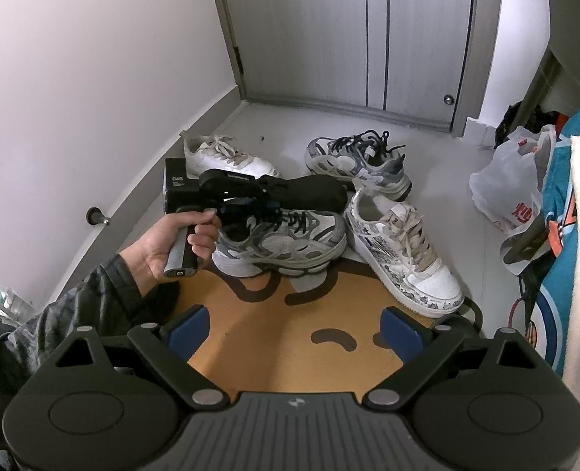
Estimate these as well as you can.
Along the camera's viewing axis, the closed door located at (x=360, y=47) is 67cm out.
In the real scene, the orange mat located at (x=260, y=329) and the printed white sneaker located at (x=405, y=256) are separated by 27cm, point to point.
The point at (x=486, y=39) lies at roughly 48cm from the camera.
The Euclidean distance from the plain white sneaker located at (x=228, y=158) to the black shoe located at (x=317, y=194) measures 23cm.
Between the white wall located at (x=99, y=67) and the closed door located at (x=360, y=47), the distance is 65cm.
Seen from the camera, of the plain white sneaker located at (x=228, y=158) and the printed white sneaker located at (x=405, y=256) the further one is the plain white sneaker.
A string stretched from the grey floor located at (x=285, y=127) to the plastic bag located at (x=510, y=184) would measure 63cm.
The segment joining the point at (x=486, y=39) and the point at (x=431, y=166) has a length of 37cm.
